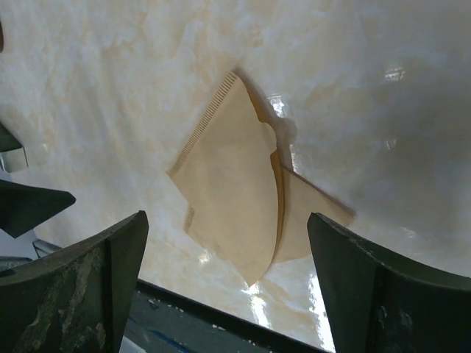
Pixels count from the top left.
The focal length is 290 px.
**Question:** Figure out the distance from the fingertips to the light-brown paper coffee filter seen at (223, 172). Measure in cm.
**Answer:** 6.7cm

